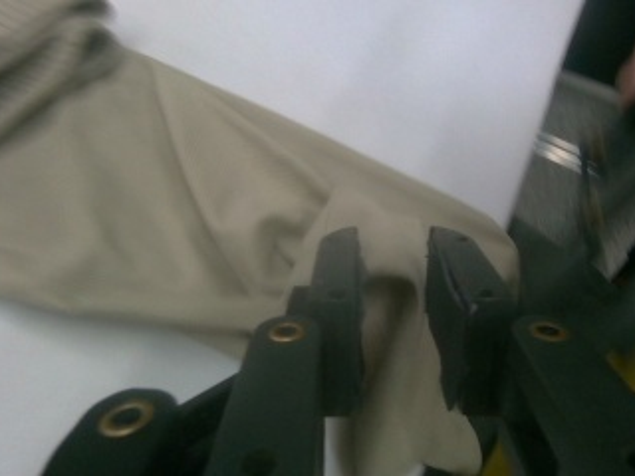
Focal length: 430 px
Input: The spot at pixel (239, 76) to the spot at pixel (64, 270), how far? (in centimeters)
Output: 12.3 cm
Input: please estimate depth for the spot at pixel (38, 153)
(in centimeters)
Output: 18.2 cm
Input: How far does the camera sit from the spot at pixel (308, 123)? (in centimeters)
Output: 20.8 cm
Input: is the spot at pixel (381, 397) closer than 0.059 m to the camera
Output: no
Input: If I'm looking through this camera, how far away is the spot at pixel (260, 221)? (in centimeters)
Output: 16.7 cm
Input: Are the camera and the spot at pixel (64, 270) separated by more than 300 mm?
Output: no
